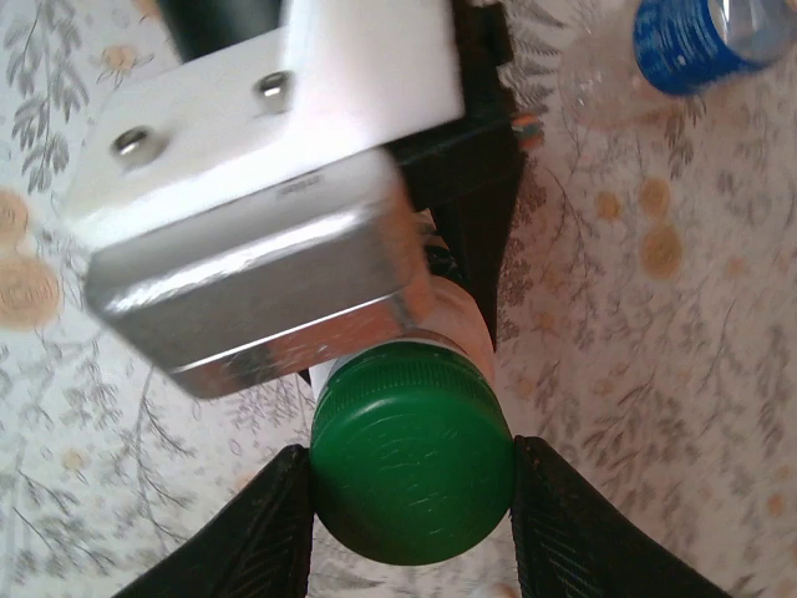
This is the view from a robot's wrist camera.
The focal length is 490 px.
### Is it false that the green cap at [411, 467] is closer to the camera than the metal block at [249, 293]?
yes

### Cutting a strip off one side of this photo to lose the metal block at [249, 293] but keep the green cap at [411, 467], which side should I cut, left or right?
left

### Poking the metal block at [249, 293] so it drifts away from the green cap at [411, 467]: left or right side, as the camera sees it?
right

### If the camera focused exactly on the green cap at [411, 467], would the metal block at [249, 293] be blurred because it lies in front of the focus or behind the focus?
in front of the focus

